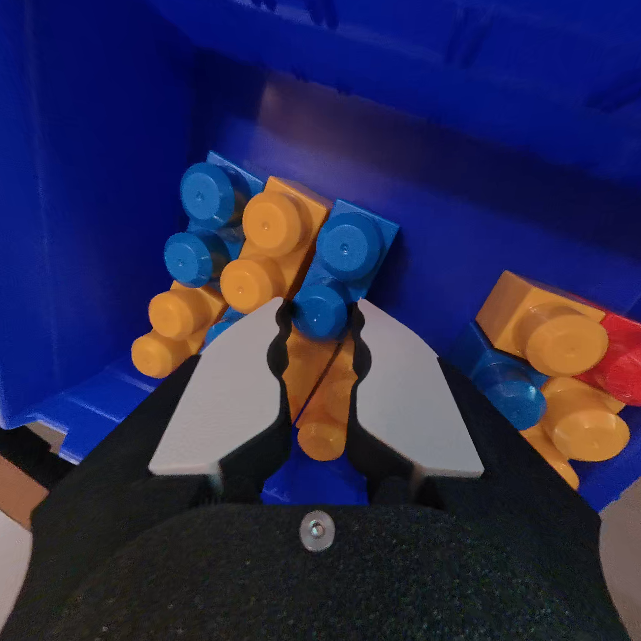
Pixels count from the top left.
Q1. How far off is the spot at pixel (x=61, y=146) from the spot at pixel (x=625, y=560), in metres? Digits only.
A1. 0.410

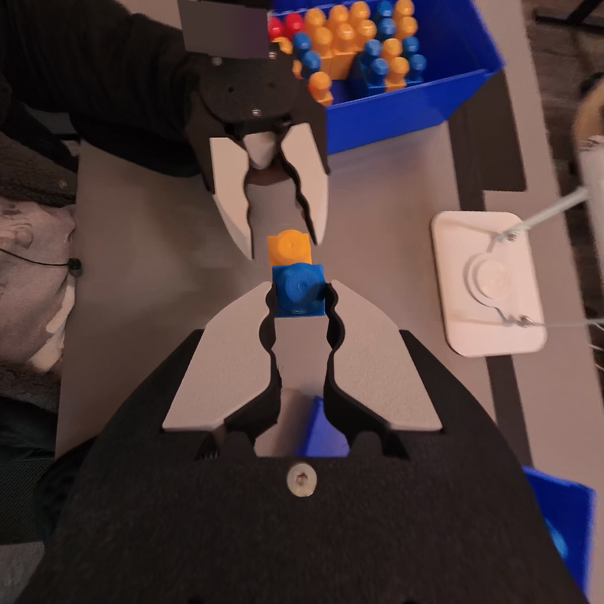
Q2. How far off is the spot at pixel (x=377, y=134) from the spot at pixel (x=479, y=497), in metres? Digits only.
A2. 0.449

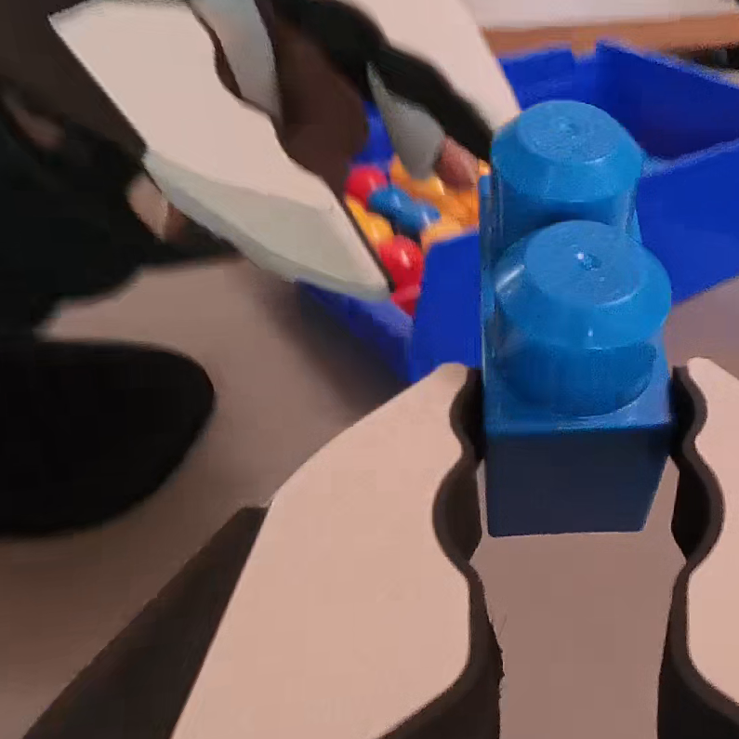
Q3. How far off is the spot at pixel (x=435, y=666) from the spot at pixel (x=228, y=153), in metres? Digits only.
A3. 0.131

